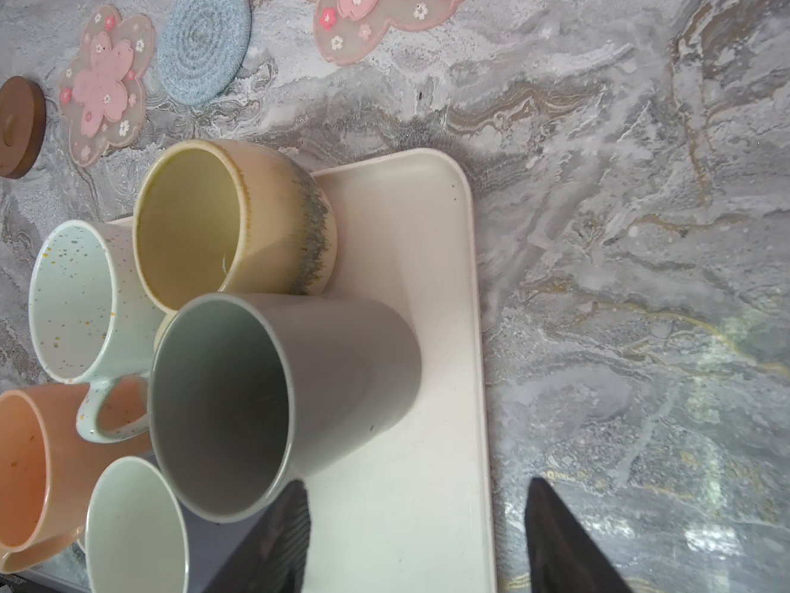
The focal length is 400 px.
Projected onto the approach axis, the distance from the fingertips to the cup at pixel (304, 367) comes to 6 cm.
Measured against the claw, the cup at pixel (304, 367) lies left.
